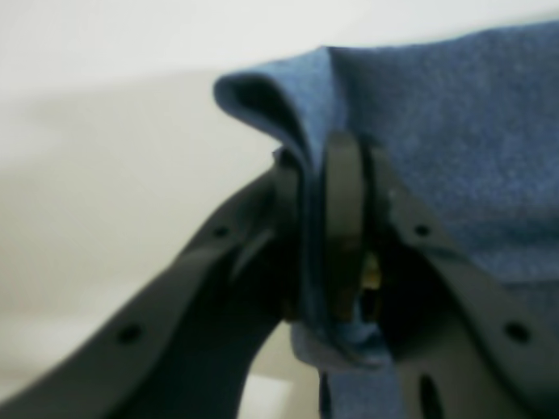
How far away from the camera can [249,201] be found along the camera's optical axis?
10.0 centimetres

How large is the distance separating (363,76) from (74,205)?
0.529 feet

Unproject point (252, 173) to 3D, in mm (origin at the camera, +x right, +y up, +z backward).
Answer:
(-11, 16, -195)

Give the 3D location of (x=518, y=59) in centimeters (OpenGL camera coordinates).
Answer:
(7.8, 4.9, -13.3)

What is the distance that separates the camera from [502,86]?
0.443 ft

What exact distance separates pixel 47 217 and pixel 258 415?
145mm

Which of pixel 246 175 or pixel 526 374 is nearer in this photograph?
pixel 526 374

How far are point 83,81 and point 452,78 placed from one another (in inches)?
6.64

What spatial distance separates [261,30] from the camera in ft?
0.59

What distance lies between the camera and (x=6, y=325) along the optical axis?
26.4 centimetres

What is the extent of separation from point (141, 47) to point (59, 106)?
54 millimetres

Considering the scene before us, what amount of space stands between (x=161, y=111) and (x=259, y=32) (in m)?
0.06

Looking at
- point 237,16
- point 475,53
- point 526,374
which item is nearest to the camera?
point 526,374

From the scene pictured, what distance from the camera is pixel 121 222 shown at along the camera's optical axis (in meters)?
0.22

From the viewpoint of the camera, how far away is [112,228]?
0.744 feet

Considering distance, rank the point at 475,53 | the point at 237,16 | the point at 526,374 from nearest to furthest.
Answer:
the point at 526,374
the point at 475,53
the point at 237,16

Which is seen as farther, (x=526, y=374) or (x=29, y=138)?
(x=29, y=138)

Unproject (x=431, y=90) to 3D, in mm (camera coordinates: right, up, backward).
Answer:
(51, 40, -141)

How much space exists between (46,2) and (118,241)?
0.387 feet

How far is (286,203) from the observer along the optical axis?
0.10 metres

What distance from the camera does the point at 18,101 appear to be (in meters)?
0.23

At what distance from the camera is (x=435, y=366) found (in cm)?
7.6
